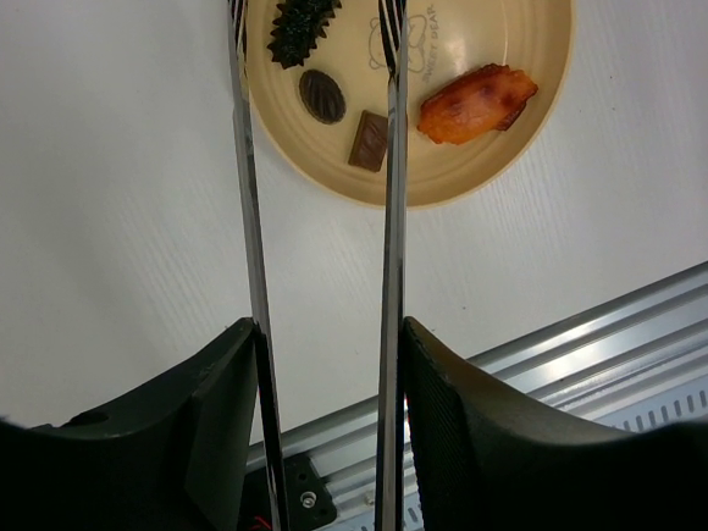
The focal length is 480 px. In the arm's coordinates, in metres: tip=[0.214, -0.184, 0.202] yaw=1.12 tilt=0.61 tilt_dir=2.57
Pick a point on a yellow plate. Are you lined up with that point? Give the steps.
Yellow plate: pixel (473, 21)
Where the gripper would land if it went straight down: (308, 223)
Gap right in the image ≈ 0.105 m
Gap up in the image ≈ 0.127 m
Image right, in the arm's axes = (cos(yaw), sin(yaw)) = (cos(1.12), sin(1.12)) = (0.436, 0.900)
Image up, in the arm's axes = (-sin(yaw), cos(yaw)) = (-0.900, 0.436)
Move = gap right × image right + gap up × image up = 0.105 × (0.436, 0.900) + 0.127 × (-0.900, 0.436) = (-0.069, 0.150) m
Goal = tip + move = (0.214, -0.184) + (-0.069, 0.150) = (0.145, -0.034) m
Length of the move = √((-0.069)² + 0.150²) = 0.165 m
Lined up (within 0.02 m)? 0.165 ≥ 0.02, so no
